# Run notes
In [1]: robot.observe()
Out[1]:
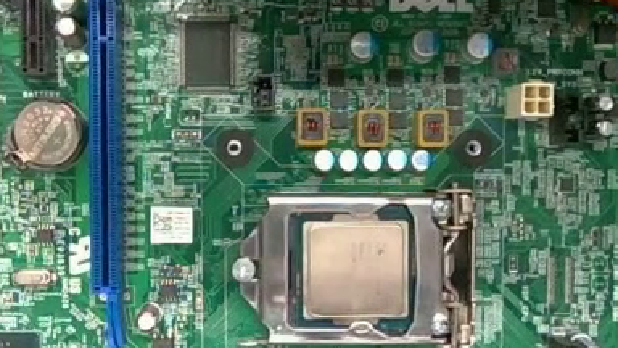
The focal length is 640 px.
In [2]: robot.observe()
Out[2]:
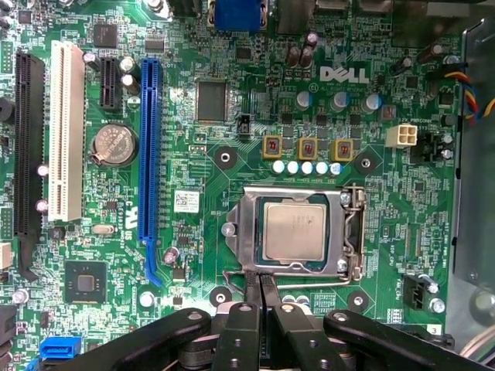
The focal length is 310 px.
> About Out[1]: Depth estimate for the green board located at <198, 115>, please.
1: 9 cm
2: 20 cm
2: 20 cm
